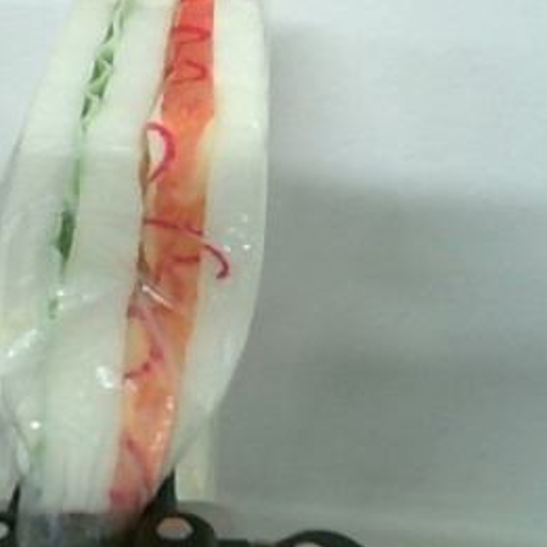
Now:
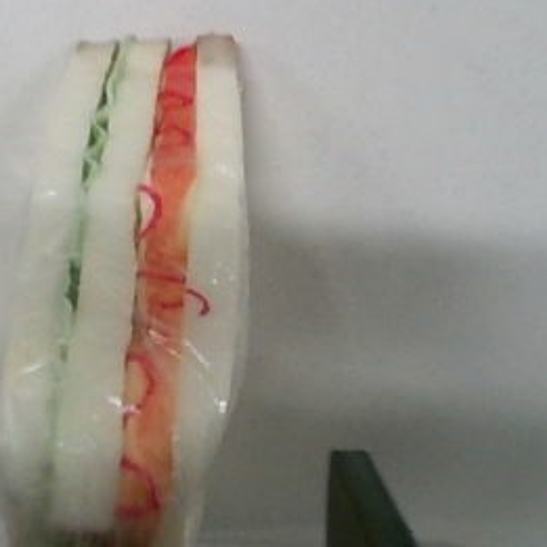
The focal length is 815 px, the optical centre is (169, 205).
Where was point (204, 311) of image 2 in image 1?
moved
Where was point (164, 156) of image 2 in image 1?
moved
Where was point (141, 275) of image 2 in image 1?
moved
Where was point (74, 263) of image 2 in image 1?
moved
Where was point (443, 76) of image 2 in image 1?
out of view
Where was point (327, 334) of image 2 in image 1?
[414, 233]
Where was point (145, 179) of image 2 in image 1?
moved
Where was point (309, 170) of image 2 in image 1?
[403, 84]
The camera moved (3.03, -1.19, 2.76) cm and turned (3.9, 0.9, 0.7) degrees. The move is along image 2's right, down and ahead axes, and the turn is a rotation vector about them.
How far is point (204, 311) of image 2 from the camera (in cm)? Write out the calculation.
Same point in image 1: it moved, so can't triangulate
Depth ~ 16.7 cm
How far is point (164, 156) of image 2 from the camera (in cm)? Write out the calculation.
Same point in image 1: it moved, so can't triangulate
Depth ~ 18.3 cm
